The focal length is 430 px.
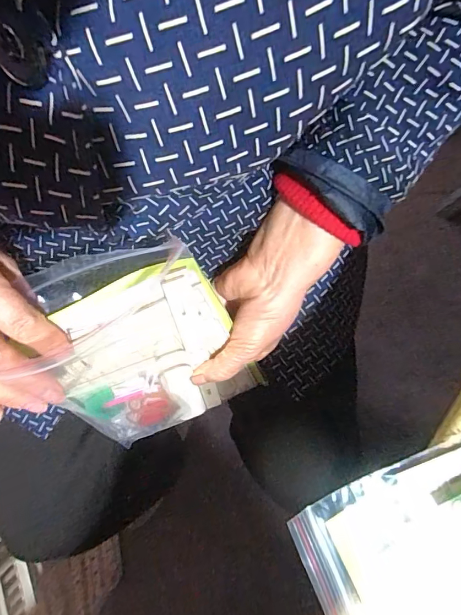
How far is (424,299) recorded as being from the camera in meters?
0.99

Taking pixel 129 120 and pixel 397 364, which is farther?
pixel 397 364

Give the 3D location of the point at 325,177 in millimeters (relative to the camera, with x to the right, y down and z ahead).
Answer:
(63, -87, 286)

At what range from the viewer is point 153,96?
137 millimetres

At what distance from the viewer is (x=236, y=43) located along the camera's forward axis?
0.419ft

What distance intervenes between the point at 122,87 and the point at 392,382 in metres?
0.98

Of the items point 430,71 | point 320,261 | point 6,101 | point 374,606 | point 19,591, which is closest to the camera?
point 6,101

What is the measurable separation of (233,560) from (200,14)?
924 mm

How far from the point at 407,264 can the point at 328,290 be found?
704mm

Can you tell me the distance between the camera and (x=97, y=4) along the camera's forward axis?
123mm

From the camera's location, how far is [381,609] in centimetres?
20.5

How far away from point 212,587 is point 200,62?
93.6 centimetres

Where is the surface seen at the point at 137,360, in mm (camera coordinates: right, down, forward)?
(-71, 40, 327)

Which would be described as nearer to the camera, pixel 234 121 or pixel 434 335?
pixel 234 121

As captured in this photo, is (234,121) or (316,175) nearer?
(234,121)

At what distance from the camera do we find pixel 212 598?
83.5 cm

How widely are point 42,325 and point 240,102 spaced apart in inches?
7.09

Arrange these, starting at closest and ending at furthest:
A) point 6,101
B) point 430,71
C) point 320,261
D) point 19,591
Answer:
1. point 6,101
2. point 430,71
3. point 320,261
4. point 19,591

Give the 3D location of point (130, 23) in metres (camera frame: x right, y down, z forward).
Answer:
(-0.030, -0.085, 0.123)

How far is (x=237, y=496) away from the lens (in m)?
0.88

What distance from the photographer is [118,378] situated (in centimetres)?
33.4

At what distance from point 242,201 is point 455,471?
21.5 centimetres

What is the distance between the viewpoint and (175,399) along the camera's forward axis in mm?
378
